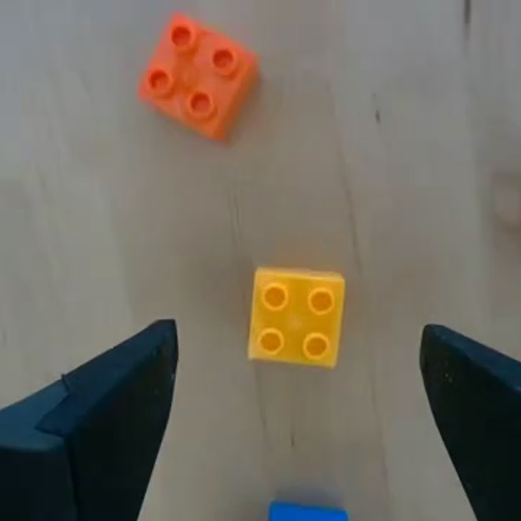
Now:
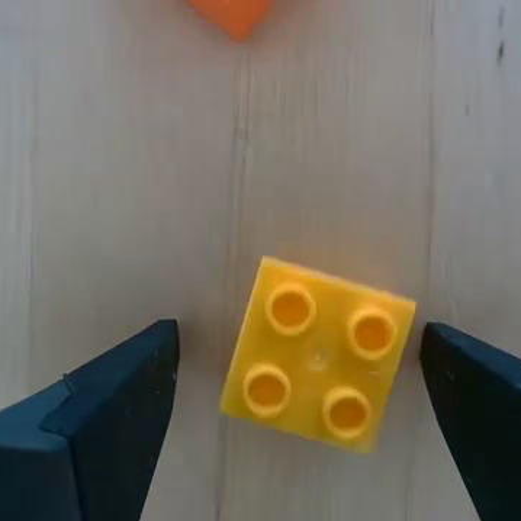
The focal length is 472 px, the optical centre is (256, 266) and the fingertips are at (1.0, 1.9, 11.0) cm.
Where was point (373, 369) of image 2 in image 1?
[326, 320]
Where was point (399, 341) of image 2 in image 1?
[338, 302]
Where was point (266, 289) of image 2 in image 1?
[260, 288]
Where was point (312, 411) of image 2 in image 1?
[297, 348]
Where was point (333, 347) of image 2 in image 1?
[302, 312]
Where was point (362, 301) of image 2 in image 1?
[312, 284]
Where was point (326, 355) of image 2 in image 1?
[299, 317]
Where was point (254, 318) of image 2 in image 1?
[257, 307]
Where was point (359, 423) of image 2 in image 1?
[323, 350]
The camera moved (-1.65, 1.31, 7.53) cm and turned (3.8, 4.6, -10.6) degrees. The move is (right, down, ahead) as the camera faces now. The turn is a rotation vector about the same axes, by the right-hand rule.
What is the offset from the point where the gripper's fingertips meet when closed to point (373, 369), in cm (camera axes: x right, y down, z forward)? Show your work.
In image 1: (326, 320)
Lens distortion: small
Corrected for the turn = (326, 320) rotated by (-3.8, -4.6, 10.6) degrees = (274, 360)
Parallax in x = 274 - 373 = -99 px
Pixels from centre = 274 - 256 = 18 px
Depth = (focal length * move right - pixels from centre * move ahead) / parallax = (472 * (-1.65) - 18 * 7.53) / (-99) = (-778.8 - 135.54) / (-99) = -914.34 / (-99) = 9.2 cm
Right of the camera = (x - centre x) * depth / focal length = (373 - 256) * 9.2 / 472 = 2.3 cm
Down from the camera = (y - centre y) * depth / focal length = (369 - 266) * 9.2 / 472 = 2.0 cm
Offset = (right, down, depth) - fingertips = (2.3, 2.0, 9.2) - (1.0, 1.9, 11.0) = (1.3, 0.1, -1.8) cm
Would closing now pinch that exact spot? yes
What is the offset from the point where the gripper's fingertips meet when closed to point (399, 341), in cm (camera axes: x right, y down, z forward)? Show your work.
In image 1: (338, 302)
Lens distortion: small
Corrected for the turn = (338, 302) rotated by (-3.8, -4.6, 10.6) degrees = (289, 344)
Parallax in x = 289 - 399 = -110 px
Pixels from centre = 289 - 256 = 33 px
Depth = (focal length * move right - pixels from centre * move ahead) / parallax = (472 * (-1.65) - 33 * 7.53) / (-110) = (-778.8 - 248.49) / (-110) = -1027.29 / (-110) = 9.3 cm
Right of the camera = (x - centre x) * depth / focal length = (399 - 256) * 9.3 / 472 = 2.8 cm
Down from the camera = (y - centre y) * depth / focal length = (341 - 266) * 9.3 / 472 = 1.5 cm
Offset = (right, down, depth) - fingertips = (2.8, 1.5, 9.3) - (1.0, 1.9, 11.0) = (1.8, -0.4, -1.7) cm
Would closing now pinch that exact spot? yes
